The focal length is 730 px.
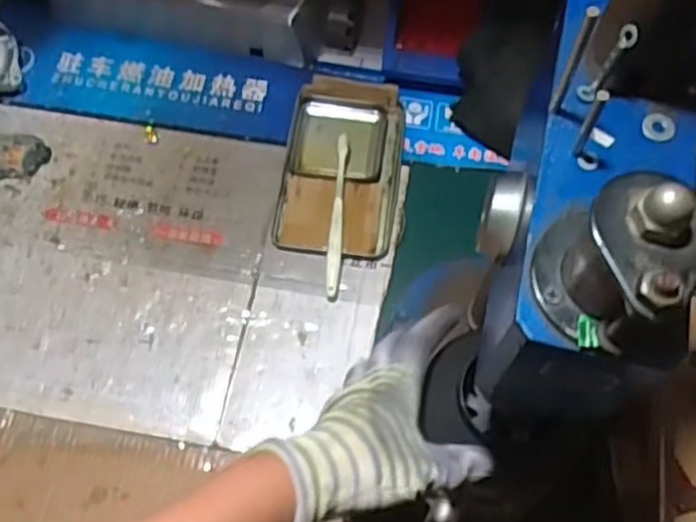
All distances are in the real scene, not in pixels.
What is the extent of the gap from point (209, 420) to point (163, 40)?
0.441m

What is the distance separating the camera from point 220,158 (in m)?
0.774

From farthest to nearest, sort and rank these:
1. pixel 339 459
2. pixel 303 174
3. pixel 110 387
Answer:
pixel 303 174 > pixel 110 387 > pixel 339 459

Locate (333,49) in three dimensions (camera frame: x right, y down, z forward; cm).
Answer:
(-1.7, -24.1, 82.9)

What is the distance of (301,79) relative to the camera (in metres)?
0.821

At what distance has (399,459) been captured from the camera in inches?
15.84

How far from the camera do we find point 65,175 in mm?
760

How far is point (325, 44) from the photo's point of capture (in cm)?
82.4

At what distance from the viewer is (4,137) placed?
77.5cm

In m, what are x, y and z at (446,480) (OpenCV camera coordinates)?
(0.056, 0.126, 0.416)

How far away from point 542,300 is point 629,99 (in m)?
0.114

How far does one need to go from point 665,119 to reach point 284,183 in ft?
1.554

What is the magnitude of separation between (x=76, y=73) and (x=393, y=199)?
15.20 inches

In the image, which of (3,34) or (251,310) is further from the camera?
(3,34)

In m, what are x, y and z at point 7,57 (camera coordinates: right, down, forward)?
(-0.374, -0.224, 0.798)

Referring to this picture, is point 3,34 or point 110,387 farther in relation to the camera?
point 3,34

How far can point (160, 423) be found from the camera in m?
0.649

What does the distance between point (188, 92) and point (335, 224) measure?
0.790ft

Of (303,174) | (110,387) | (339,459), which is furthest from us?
(303,174)

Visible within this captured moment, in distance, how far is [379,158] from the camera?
77.1 centimetres

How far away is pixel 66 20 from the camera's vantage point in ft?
2.699

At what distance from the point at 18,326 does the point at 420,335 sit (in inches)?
16.62
